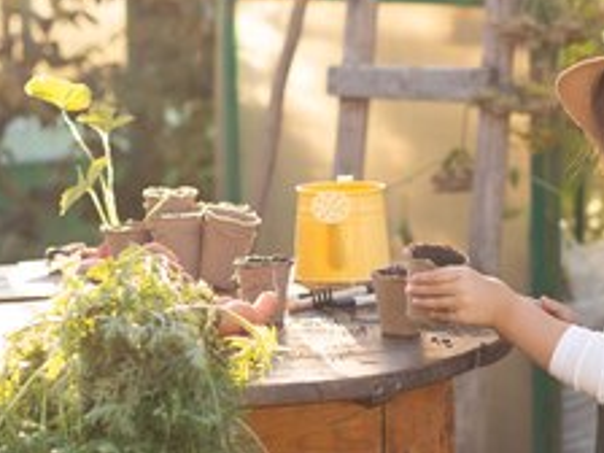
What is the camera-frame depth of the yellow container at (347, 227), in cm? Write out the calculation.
Edge pixels: (341, 177), (341, 289)
Real span across the line of sight ≈ 16.7 cm
Apparent span = 289 − 177 = 112 px
Focal length ≈ 2300 px
Depth = focal length × real span / apparent span = 2300 × 16.7 / 112 = 342.9 cm
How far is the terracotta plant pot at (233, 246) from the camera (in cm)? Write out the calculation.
Edge pixels: (233, 204), (224, 292)
Real span across the line of sight ≈ 13.2 cm
Apparent span = √((233 − 224)² + (292 − 204)²) = 88 px
Depth = focal length × real span / apparent span = 2300 × 13.2 / 88 = 345.0 cm
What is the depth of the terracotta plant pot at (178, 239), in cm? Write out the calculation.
Edge pixels: (192, 210), (192, 278)
Real span across the line of sight ≈ 10.1 cm
Apparent span = 278 − 210 = 68 px
Depth = focal length × real span / apparent span = 2300 × 10.1 / 68 = 341.6 cm
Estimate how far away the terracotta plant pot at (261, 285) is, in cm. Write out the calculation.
Edge pixels: (277, 254), (277, 329)
Real span across the line of sight ≈ 10.7 cm
Apparent span = 329 − 254 = 75 px
Depth = focal length × real span / apparent span = 2300 × 10.7 / 75 = 328.1 cm
